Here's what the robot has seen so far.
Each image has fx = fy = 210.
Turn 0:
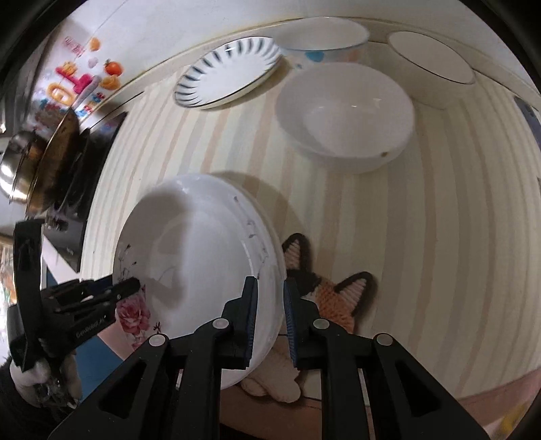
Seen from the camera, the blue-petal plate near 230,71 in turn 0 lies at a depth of 26.8 cm.
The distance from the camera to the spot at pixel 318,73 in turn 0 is 15.2 cm.
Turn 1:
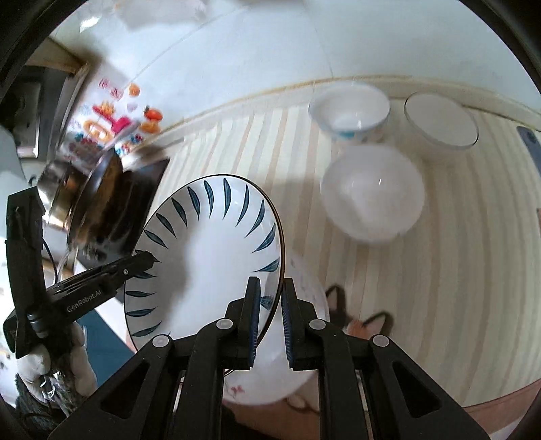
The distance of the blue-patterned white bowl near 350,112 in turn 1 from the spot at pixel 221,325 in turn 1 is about 34.2 cm.
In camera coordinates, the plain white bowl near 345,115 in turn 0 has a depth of 19.3 cm.
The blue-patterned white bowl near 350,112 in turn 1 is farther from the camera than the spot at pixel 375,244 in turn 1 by 5.5 cm.
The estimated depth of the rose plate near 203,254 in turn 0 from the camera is 18.3 cm.
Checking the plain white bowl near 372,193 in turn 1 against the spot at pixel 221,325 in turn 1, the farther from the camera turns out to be the plain white bowl near 372,193 in turn 1.
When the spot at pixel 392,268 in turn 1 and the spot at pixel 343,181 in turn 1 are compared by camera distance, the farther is the spot at pixel 343,181 in turn 1.
